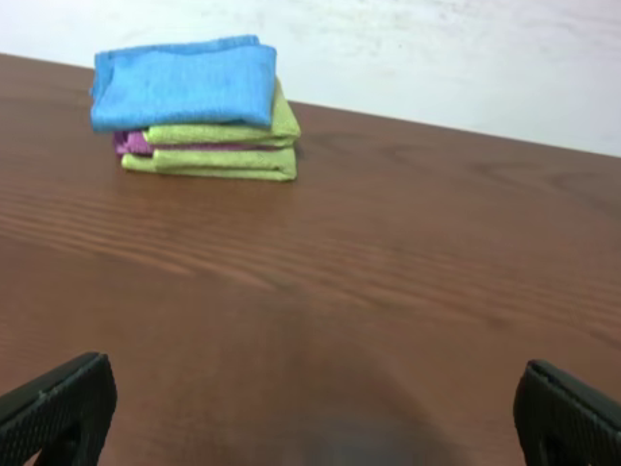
Tell me: right or left, which way does the blue cloth at (199, 81) have to move to be centred across the width of the photo? right
Would you say my fingertips are to the right of the yellow-green cloth at (242, 164)? Return a boolean. True
vertically in the picture, does the yellow-green cloth at (242, 164) go down or up to reach the blue cloth at (199, 81)? up
